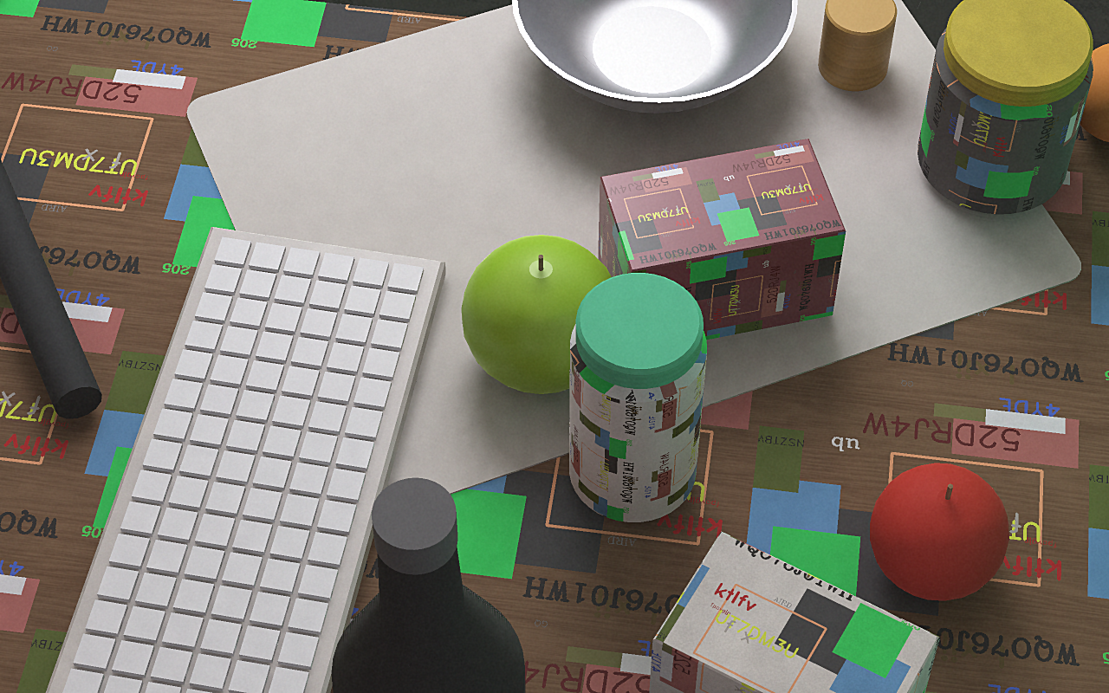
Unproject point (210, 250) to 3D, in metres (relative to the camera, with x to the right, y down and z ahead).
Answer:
(-0.185, -0.051, 1.266)

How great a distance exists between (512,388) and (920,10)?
1.457 metres

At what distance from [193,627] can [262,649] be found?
36 millimetres

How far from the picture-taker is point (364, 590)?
1.160 metres

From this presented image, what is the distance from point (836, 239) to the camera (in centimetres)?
120.3

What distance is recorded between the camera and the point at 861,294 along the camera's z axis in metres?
1.266

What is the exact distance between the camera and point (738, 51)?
53.44 inches

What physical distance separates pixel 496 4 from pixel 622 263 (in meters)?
1.414

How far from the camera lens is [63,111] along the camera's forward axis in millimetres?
1345

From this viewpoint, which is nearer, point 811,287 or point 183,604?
point 183,604

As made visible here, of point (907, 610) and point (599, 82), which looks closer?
point (907, 610)

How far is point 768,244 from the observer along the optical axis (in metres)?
1.194

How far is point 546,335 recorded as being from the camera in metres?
1.172

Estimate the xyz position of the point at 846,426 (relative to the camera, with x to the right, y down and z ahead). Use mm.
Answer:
(151, 41, 1217)

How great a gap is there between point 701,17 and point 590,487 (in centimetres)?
34.7

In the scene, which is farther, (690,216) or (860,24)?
(860,24)

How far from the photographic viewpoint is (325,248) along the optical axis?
126.7 cm

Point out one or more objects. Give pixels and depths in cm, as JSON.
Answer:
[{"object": "jar", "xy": [1005, 103], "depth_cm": 122.5}, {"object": "box", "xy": [730, 234], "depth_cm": 119.7}]
